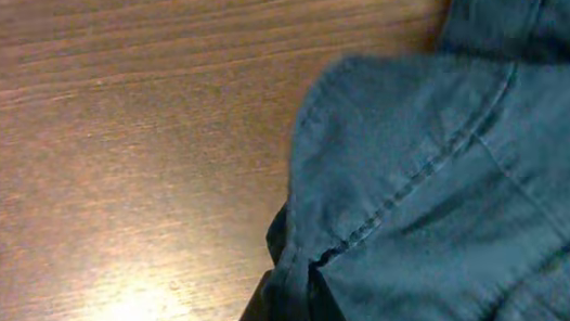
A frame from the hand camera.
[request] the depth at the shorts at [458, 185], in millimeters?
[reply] around 175 mm
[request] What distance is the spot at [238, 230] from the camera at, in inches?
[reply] around 7.6 in
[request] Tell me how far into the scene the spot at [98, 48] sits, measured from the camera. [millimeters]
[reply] around 174 mm
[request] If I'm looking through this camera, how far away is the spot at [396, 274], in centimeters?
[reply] around 18.5 cm
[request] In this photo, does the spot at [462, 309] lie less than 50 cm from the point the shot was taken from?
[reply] yes
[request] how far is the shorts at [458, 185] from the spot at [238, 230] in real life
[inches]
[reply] around 4.6 in
